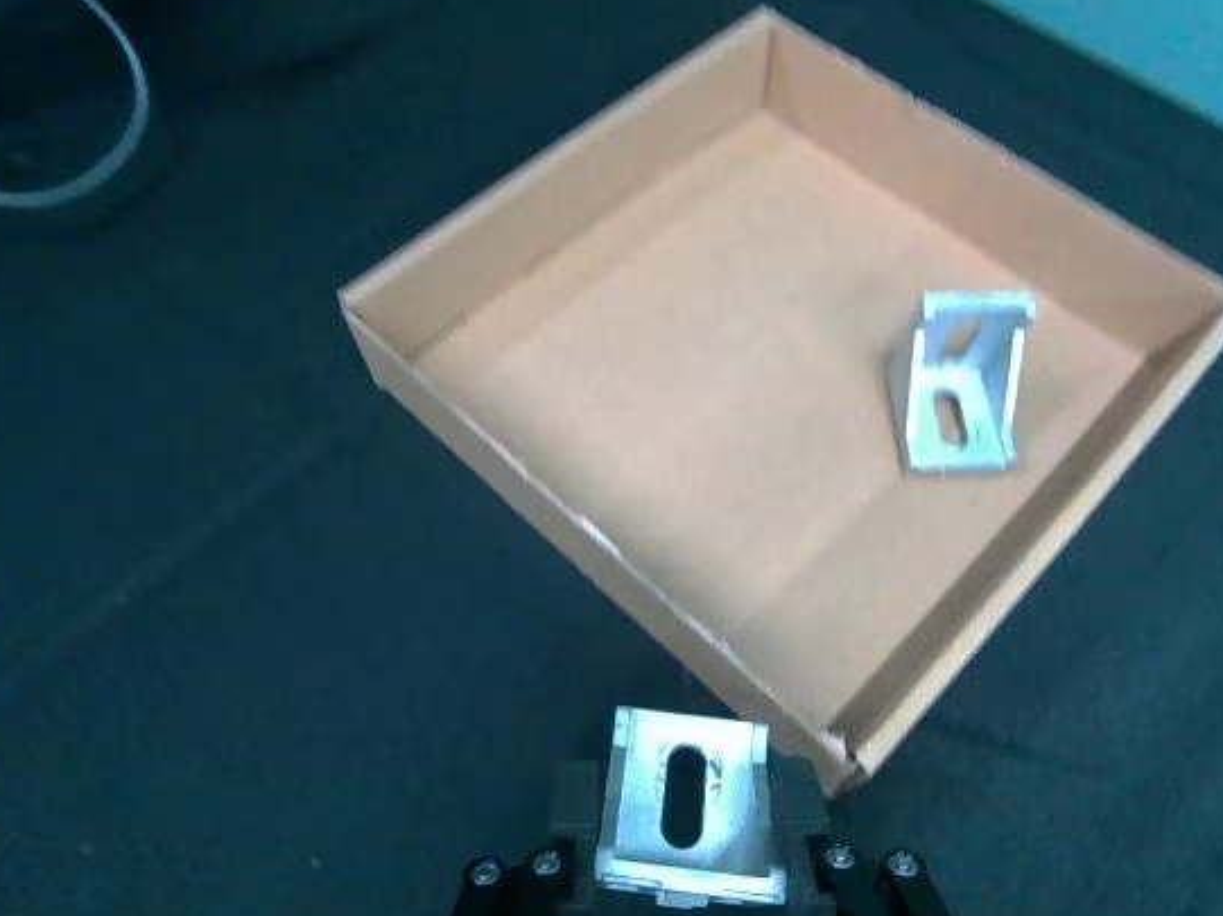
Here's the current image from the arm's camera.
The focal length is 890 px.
Depth estimate for the box, please. (in meters)
Answer: The camera is 0.311 metres from the box.
Ignore everything else; how wide is the box (meters)?
Answer: 0.203 metres or so.
